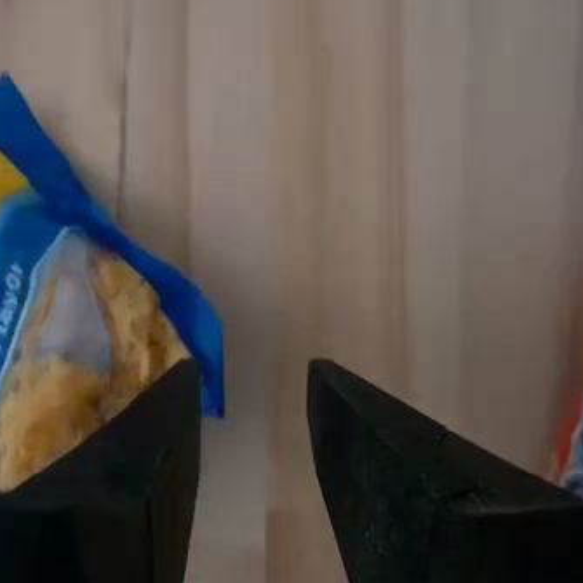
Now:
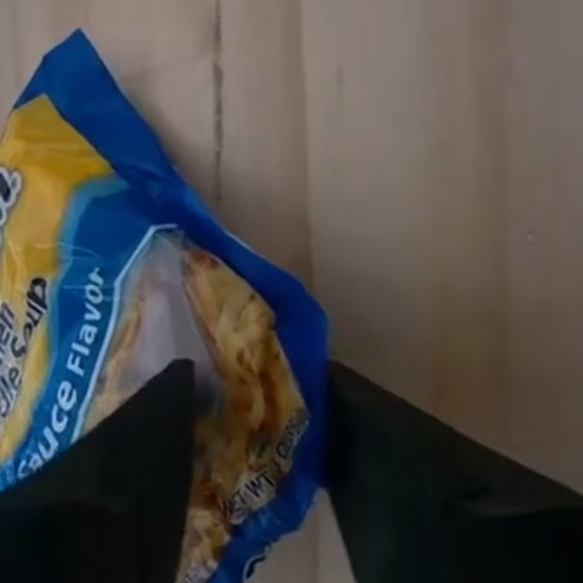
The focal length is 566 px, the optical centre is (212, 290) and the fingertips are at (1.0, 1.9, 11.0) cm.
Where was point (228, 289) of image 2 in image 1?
[125, 277]
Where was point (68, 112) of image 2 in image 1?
out of view
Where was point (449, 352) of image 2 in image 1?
[286, 324]
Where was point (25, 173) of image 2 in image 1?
out of view
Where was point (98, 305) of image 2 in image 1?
[16, 291]
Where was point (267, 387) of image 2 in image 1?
[156, 351]
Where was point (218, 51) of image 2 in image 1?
[122, 103]
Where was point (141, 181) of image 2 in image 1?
[54, 196]
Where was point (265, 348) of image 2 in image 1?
[153, 321]
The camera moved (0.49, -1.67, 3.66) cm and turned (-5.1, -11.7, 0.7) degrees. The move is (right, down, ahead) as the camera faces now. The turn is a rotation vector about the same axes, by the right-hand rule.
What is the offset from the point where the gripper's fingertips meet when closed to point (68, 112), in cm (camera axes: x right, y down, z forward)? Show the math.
Match in image 1: out of view, so can't triangulate
Depth by eye ≈ 13.1 cm
Right of the camera = (x − centre x) × depth / focal length = (68 − 212) × 13.1 / 566 = -3.3 cm
Down from the camera = (y − centre y) × depth / focal length = (112 − 290) × 13.1 / 566 = -4.1 cm
Offset = (right, down, depth) − fingertips = (-3.3, -4.1, 13.1) − (1.0, 1.9, 11.0) = (-4.3, -6.0, 2.1) cm
Between the fingers? no
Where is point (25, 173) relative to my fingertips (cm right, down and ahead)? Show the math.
Match in image 1: out of view, so can't triangulate
Depth by eye ≈ 13.0 cm
Right of the camera = (x − centre x) × depth / focal length = (25 − 212) × 13.0 / 566 = -4.3 cm
Down from the camera = (y − centre y) × depth / focal length = (173 − 290) × 13.0 / 566 = -2.7 cm
Offset = (right, down, depth) − fingertips = (-4.3, -2.7, 13.0) − (1.0, 1.9, 11.0) = (-5.3, -4.6, 2.0) cm
Between the fingers? no
